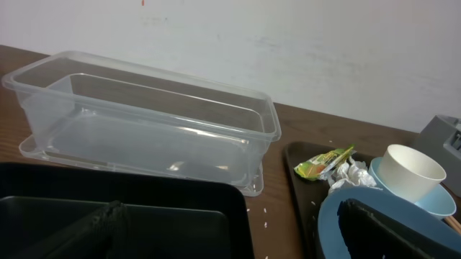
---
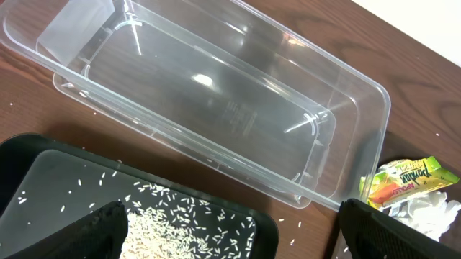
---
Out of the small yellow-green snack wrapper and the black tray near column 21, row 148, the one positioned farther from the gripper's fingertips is the small yellow-green snack wrapper.
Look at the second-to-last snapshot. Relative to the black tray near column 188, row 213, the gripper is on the right.
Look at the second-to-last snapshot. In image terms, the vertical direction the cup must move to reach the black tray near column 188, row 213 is down.
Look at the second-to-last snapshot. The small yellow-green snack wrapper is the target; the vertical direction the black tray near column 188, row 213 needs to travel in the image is up.
